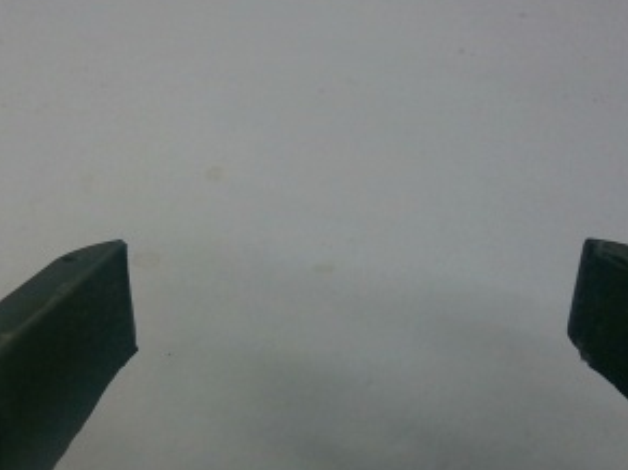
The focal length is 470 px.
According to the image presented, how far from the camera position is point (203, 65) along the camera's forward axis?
0.764 feet

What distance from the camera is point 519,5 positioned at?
0.274m

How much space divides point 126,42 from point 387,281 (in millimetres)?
193

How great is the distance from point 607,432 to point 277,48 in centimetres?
21.4

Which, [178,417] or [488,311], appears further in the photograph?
[488,311]

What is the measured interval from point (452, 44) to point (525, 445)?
7.85 inches

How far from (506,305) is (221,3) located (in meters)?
0.230

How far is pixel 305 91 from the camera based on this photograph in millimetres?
221

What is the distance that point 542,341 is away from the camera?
145mm

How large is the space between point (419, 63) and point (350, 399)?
0.174 metres

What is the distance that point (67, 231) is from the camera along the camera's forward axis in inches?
6.61

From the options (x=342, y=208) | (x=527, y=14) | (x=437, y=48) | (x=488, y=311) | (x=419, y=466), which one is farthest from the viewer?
(x=527, y=14)

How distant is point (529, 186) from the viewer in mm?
185

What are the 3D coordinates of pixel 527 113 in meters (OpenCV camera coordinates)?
(0.097, -0.055, 0.213)

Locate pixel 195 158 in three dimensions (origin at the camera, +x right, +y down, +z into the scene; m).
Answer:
(-0.049, -0.032, 0.192)

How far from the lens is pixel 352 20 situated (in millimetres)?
261

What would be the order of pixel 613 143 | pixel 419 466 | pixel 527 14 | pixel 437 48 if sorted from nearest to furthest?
1. pixel 419 466
2. pixel 613 143
3. pixel 437 48
4. pixel 527 14

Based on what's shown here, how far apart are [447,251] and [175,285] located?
94 millimetres

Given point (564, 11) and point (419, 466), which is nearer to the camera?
point (419, 466)

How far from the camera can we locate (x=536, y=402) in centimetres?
13.4

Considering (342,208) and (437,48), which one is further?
(437,48)

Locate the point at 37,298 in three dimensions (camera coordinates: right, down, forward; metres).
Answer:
(-0.040, 0.009, 0.067)

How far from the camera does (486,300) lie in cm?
15.3
